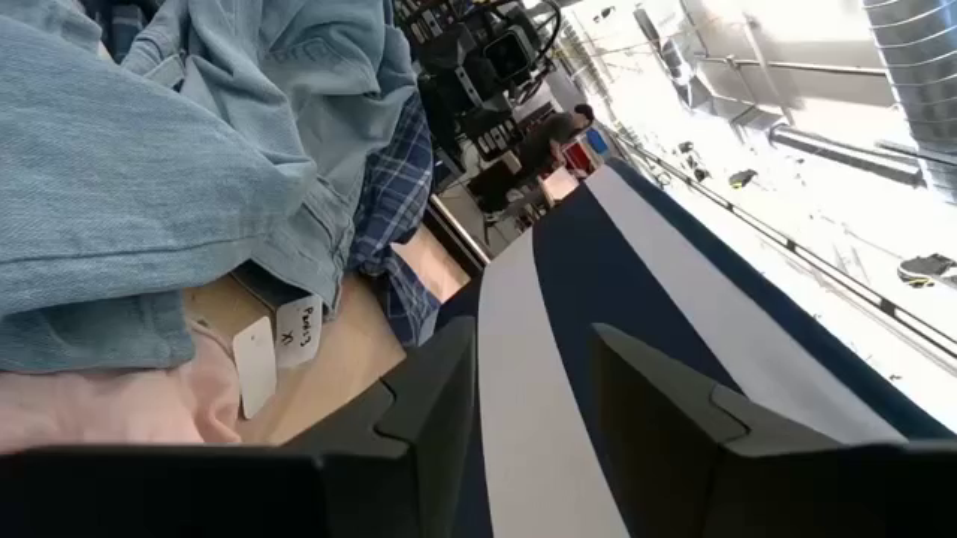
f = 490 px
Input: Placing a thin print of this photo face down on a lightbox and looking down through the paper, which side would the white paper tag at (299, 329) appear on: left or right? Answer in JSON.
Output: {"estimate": "right"}
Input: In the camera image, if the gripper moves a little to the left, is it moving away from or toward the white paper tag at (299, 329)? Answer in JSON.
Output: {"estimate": "toward"}
